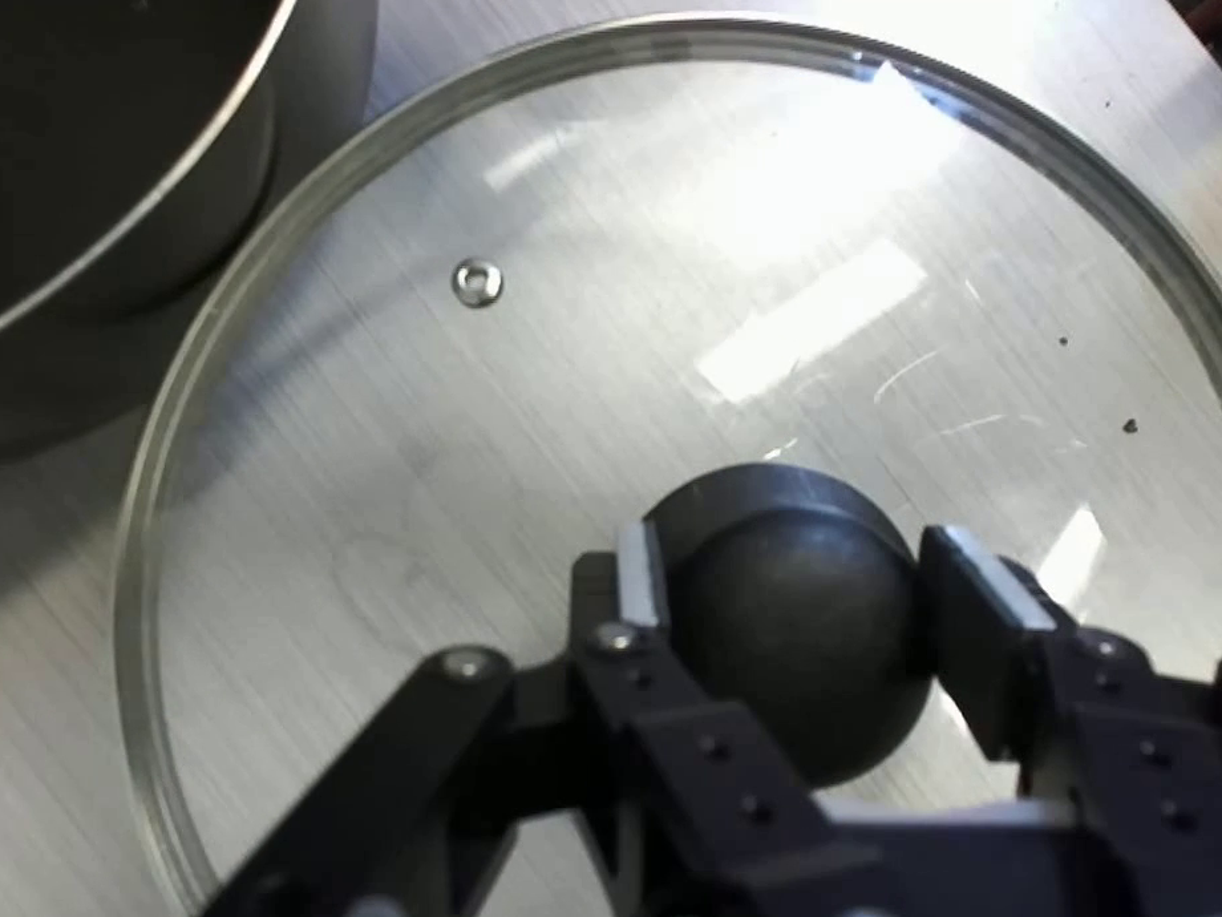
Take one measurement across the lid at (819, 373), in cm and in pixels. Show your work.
Actual size ≈ 22.5 cm
Opposite edges: (125, 525), (1215, 287)
Size in the image = sqrt((1215 - 125)^2 + (525 - 287)^2) = 1116 px
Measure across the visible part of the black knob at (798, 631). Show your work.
Actual size ≈ 5.3 cm
Opposite edges: (766, 464), (829, 785)
Size in the image = sqrt((829 - 766)^2 + (785 - 464)^2) = 327 px
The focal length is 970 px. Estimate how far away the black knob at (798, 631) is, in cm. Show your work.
Distance = focal length * actual size / size in the image = 970 * 5.3 / 327 = 15.7 cm
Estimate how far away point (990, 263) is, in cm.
28.3
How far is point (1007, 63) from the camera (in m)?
0.293
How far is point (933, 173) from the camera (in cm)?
28.4
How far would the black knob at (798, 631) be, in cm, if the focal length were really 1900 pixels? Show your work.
Distance = focal length * actual size / size in the image = 1900 * 5.3 / 327 = 30.8 cm
